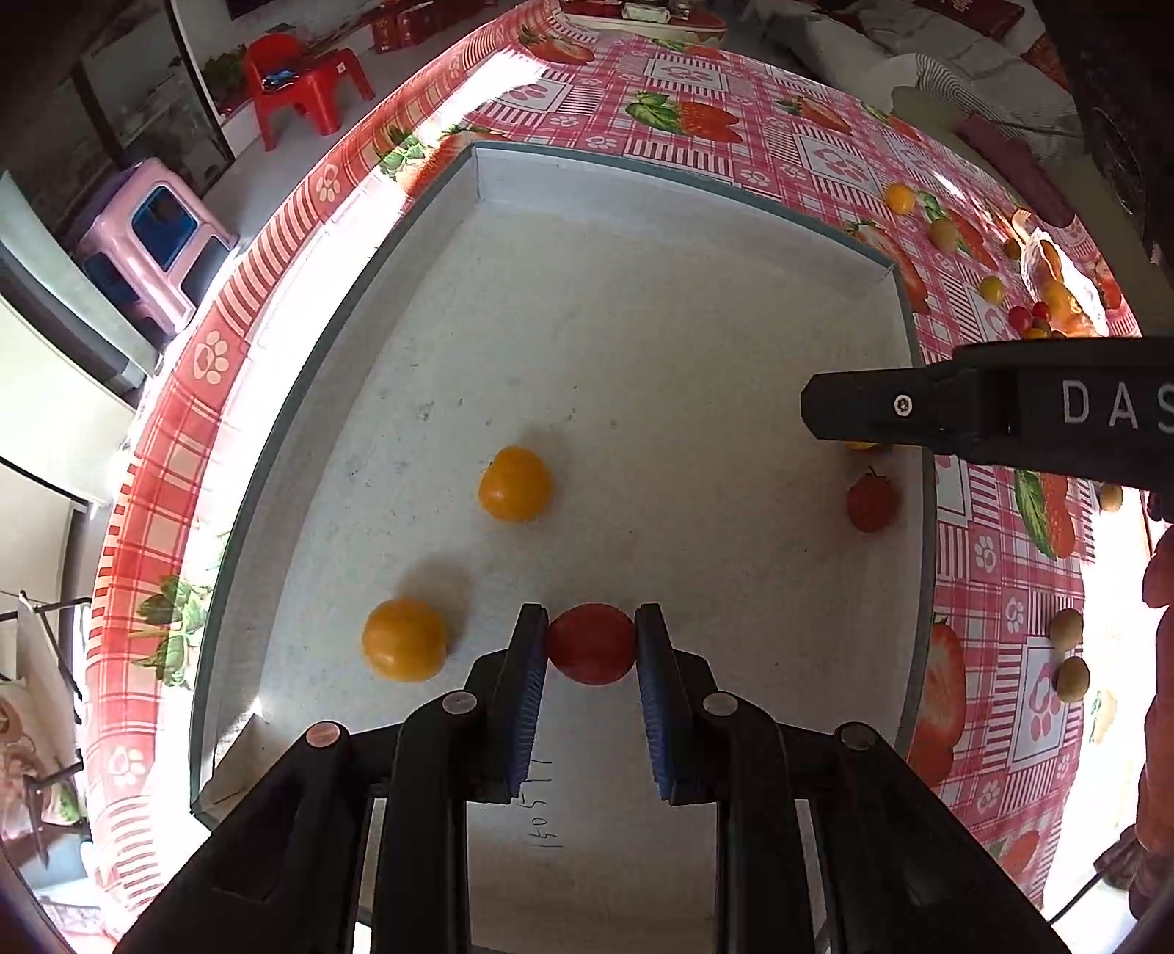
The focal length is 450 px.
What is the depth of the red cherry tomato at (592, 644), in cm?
11.8
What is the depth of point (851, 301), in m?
0.182
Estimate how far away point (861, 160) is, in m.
0.245
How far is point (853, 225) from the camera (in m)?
0.208
